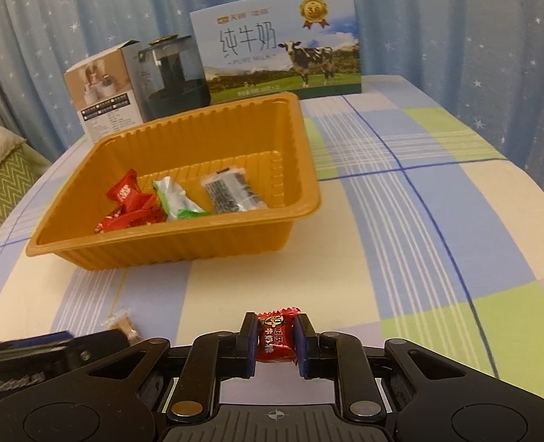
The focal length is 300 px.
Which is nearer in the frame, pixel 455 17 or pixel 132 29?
pixel 455 17

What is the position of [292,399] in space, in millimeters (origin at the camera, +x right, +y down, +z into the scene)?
(13, 108, 163)

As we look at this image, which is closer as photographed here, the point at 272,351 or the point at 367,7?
the point at 272,351

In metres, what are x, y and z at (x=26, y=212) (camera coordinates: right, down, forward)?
(-0.444, -0.028, 0.419)

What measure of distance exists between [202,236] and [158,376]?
0.160 metres

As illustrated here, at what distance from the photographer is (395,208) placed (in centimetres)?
27.4

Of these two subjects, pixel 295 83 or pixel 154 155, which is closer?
pixel 154 155

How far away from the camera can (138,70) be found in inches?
18.45

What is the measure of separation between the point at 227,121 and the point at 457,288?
30.4 cm

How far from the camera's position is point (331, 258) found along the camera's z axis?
9.54 inches

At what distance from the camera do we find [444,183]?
289 mm

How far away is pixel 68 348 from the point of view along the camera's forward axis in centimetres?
12.3

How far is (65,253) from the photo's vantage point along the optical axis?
0.239m

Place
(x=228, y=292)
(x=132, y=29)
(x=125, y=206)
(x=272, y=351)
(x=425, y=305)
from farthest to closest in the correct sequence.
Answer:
(x=132, y=29) > (x=125, y=206) > (x=228, y=292) > (x=425, y=305) > (x=272, y=351)

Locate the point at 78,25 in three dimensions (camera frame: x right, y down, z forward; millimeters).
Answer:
(-640, -672, 706)

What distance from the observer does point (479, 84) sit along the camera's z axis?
577mm

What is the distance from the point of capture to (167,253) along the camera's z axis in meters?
0.251

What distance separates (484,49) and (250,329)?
804 mm

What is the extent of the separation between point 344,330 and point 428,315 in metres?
0.062

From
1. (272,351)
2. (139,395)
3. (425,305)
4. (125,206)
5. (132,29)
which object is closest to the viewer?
(139,395)

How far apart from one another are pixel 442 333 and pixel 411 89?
20.24 inches

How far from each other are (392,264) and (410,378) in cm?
17.5

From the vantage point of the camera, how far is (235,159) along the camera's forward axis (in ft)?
1.235
